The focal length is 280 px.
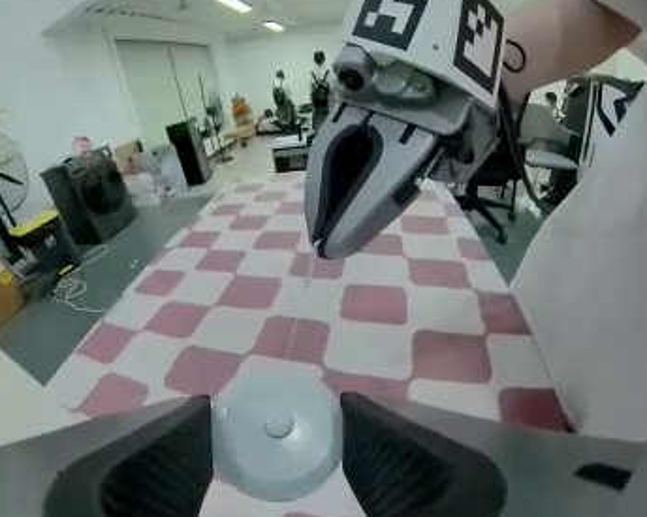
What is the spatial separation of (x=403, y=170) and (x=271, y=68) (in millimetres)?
6684

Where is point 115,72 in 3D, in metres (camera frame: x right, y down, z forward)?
(-2.688, -2.562, 2.765)

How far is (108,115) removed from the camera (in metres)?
2.764

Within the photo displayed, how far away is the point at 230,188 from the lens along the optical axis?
0.766m

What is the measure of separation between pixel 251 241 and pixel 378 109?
0.390 meters

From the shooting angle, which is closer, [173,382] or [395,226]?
[173,382]

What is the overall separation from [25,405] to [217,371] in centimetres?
19.5

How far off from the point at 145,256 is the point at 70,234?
3.629 ft

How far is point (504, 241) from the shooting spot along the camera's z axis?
6.056ft

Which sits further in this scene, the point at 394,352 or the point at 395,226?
the point at 395,226

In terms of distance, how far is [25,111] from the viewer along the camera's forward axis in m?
1.668

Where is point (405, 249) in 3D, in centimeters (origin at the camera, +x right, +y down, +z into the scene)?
(13.3, -1.5, 46.1)

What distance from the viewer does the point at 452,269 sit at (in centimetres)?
41.2

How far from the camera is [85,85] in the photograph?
2.348 metres

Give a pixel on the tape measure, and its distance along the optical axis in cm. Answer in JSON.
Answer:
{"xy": [275, 440], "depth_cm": 8.3}

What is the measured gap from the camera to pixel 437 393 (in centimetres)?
25.9

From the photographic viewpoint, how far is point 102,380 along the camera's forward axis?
268 millimetres
